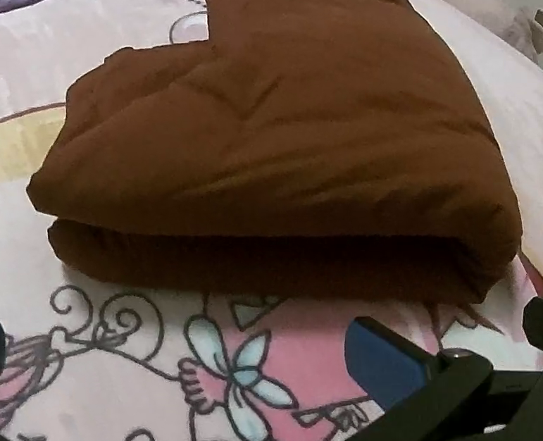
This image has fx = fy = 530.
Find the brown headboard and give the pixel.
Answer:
brown headboard not visible
what is distance of the spot at pixel (505, 98) to the camera
[cm] Just the number.
Answer:
49.4
Guess how far the spot at pixel (158, 438) is from the lens. [cm] Just the number.
Answer:
23.4
From the camera, how far is the brown padded garment at (279, 149)? [cm] Just the number.
Answer:
24.3
